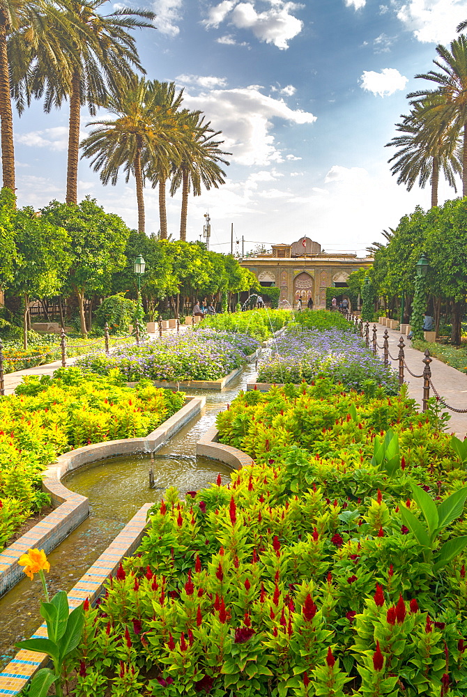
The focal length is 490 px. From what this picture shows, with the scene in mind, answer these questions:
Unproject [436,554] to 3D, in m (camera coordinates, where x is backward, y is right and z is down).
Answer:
(-2.42, 1.01, 1.03)

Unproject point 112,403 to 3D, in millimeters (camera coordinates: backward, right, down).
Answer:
(-6980, -1739, 787)

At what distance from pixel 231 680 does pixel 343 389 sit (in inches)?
205

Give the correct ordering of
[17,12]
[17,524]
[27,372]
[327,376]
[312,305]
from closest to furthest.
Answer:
[17,524] → [327,376] → [27,372] → [17,12] → [312,305]

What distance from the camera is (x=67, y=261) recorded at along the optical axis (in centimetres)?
1634

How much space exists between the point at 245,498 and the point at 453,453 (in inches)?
80.3

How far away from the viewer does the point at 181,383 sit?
10.2 meters

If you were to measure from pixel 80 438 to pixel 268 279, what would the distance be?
45382 millimetres

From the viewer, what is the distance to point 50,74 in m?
17.6

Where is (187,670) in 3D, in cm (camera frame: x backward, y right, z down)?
(-201, -19, 133)

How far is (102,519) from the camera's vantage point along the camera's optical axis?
4.38m

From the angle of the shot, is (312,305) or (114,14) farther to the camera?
(312,305)

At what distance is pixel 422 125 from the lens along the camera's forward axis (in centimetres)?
2369

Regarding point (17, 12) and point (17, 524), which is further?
point (17, 12)

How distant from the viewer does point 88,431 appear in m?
6.00

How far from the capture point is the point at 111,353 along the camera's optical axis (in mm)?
11484

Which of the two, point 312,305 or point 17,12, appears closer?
point 17,12

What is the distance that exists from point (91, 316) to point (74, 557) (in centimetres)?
1869

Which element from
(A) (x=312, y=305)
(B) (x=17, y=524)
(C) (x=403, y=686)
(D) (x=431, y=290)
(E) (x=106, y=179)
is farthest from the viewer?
(A) (x=312, y=305)

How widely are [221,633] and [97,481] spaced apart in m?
3.57

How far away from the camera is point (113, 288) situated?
70.1ft

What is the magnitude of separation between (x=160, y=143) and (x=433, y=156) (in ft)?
47.4

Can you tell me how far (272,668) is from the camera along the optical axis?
208cm
